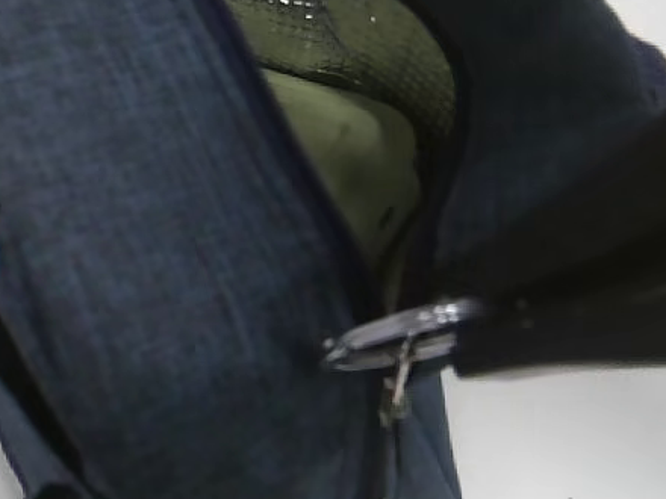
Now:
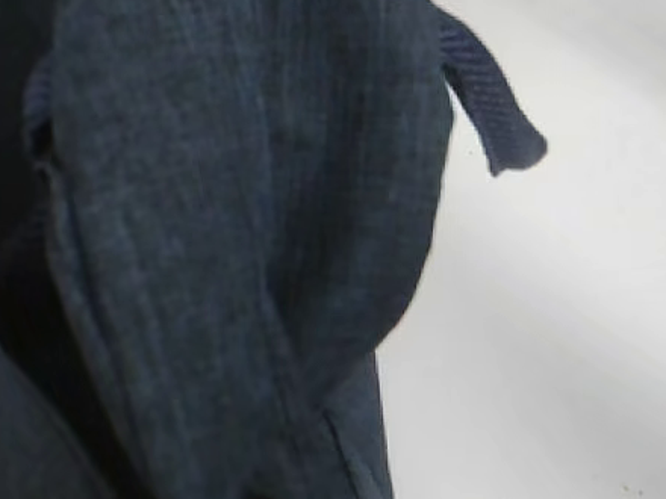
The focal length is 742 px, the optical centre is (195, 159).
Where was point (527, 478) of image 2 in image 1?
[595, 471]
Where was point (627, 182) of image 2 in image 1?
out of view
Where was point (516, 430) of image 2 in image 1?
[583, 425]
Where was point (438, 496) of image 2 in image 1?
[506, 489]
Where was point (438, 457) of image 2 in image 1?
[505, 452]
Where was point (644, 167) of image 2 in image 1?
out of view
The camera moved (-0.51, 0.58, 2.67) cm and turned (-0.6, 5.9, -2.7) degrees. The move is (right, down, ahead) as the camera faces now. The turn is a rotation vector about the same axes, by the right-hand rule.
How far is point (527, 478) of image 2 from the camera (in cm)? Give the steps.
In image 1: (595, 471)
Lens distortion: small
Corrected for the turn = (595, 471) rotated by (0.6, -5.9, 2.7) degrees = (486, 463)
Shift in x = 486 − 527 = -41 px
Pixels from centre = 486 − 195 = 291 px
Depth = (focal length × move right − pixels from centre × move ahead) / shift = (742 × (-0.51) − 291 × 2.67) / (-41) = (-378.42 − 776.97) / (-41) = -1155.39 / (-41) = 28.2 cm
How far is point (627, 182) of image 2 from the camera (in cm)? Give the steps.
In image 1: out of view, so can't triangulate
Depth by eye ≈ 35.9 cm
